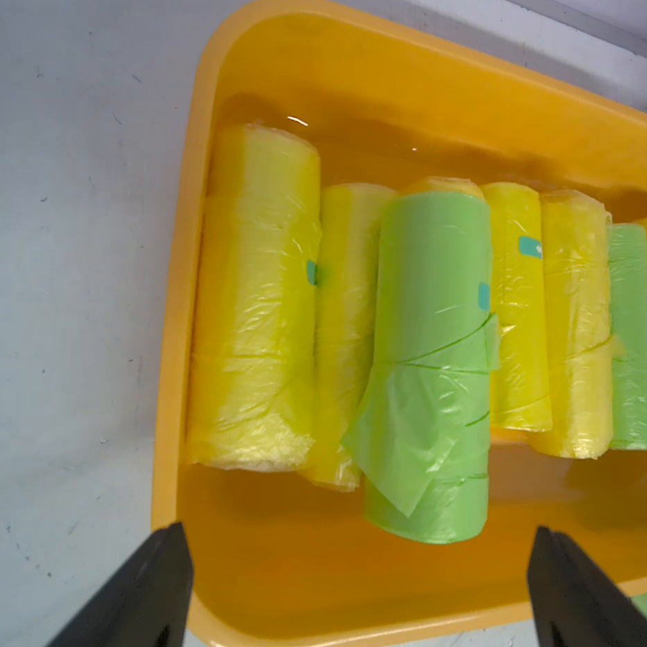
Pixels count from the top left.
**check: width of the top roll located at [433, 373] < 8 cm? Answer yes or no.**
yes

